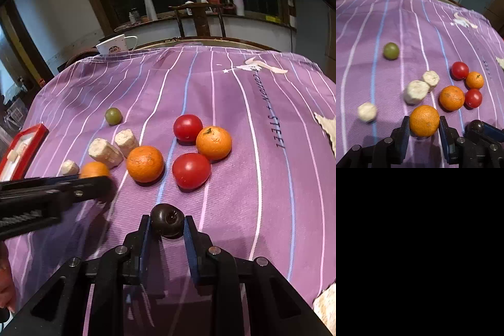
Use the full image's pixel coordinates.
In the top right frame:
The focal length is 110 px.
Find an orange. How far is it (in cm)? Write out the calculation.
Pixel: (424, 120)
Endpoints: (409, 121), (439, 120)
Size in the image = √((439 - 409)² + (121 - 120)²) = 30 px
Real size ≈ 3.2 cm
Depth = focal length × real size / size in the image = 110 × 3.2 / 30 = 11.7 cm
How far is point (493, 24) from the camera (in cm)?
115.0
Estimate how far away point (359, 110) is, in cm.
10.6
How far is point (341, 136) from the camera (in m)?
0.098
